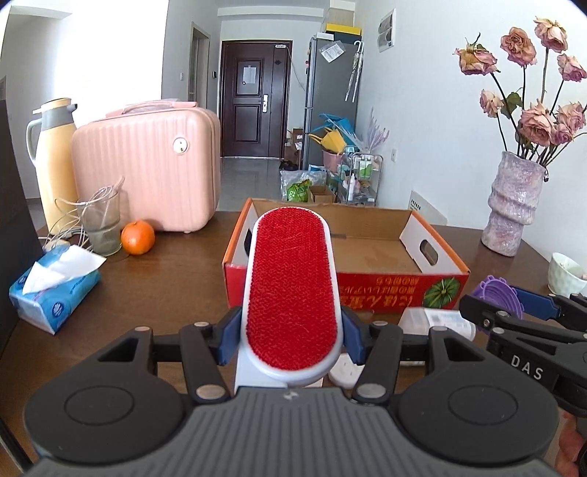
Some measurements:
From where the camera stands, is the spot at (x=352, y=150) or the spot at (x=463, y=134) closer?
Answer:
The spot at (x=463, y=134).
From where the camera stands, is the spot at (x=200, y=46) or the spot at (x=243, y=116) closer?
Answer:
The spot at (x=200, y=46).
From where the camera stands, is the spot at (x=68, y=190) or the spot at (x=414, y=206) closer?
Answer:
The spot at (x=68, y=190).
Range to the spot at (x=443, y=115)?
Answer:
Around 1.11 metres.
